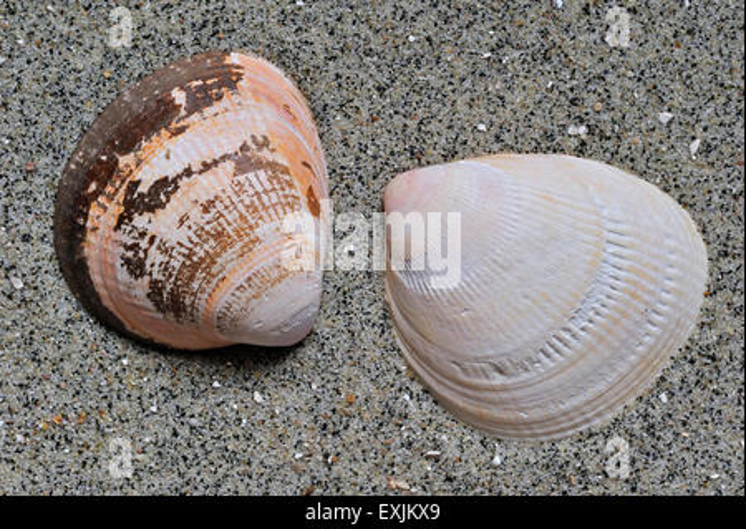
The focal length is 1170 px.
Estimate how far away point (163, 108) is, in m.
0.184
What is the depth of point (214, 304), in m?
0.182
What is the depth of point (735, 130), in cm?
19.4
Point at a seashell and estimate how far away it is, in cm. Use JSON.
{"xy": [544, 291], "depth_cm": 18.3}
